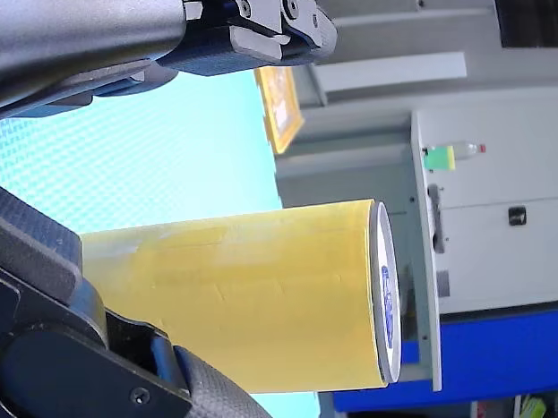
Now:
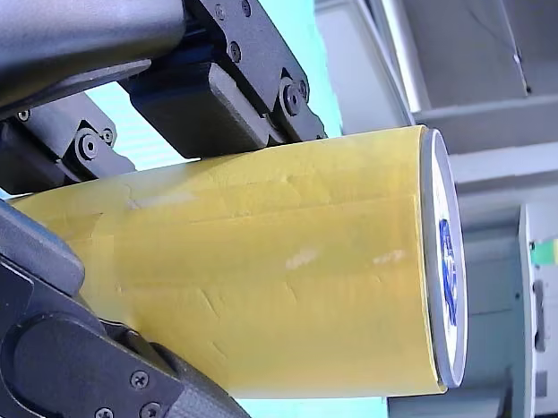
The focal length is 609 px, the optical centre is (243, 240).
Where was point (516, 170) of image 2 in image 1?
[406, 78]
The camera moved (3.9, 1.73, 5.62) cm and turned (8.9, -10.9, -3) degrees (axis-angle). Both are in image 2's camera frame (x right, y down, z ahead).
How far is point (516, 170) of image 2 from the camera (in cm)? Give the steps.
Match in image 1: (406, 78)
Lens distortion: too large to triangulate
Depth ~ 240.4 cm
